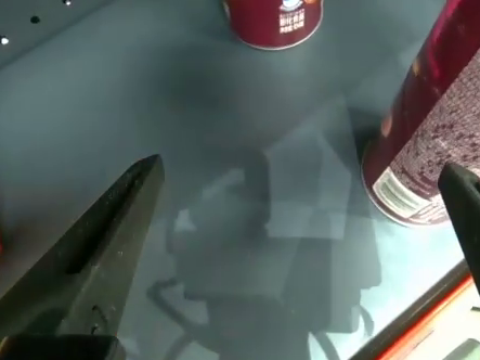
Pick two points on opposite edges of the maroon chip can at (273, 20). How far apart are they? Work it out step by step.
True span ≈ 6.0 cm
Opposite edges: (230, 20), (320, 20)
Span in pixels = 320 − 230 = 90 px
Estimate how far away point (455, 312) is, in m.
0.192
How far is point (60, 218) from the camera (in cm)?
21.7
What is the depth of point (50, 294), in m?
0.071
